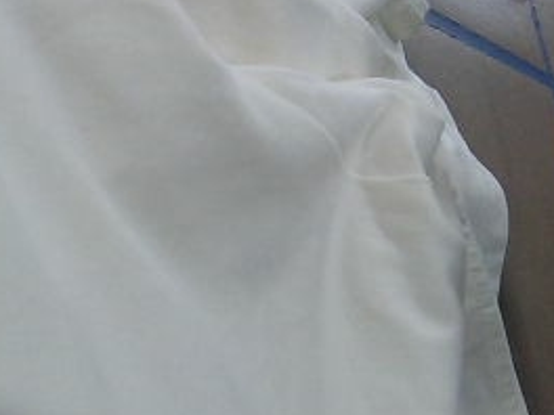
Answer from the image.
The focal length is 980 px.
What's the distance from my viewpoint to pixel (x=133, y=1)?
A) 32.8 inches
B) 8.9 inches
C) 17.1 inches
B) 8.9 inches
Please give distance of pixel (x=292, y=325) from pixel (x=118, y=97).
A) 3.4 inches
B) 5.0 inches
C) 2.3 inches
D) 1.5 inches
A) 3.4 inches
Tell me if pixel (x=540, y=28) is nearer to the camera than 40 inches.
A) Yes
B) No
A) Yes
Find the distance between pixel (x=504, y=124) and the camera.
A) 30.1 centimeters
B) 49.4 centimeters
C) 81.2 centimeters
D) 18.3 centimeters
B) 49.4 centimeters
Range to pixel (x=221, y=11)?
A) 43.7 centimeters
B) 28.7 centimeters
B) 28.7 centimeters
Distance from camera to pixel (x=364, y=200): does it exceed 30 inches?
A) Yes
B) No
B) No
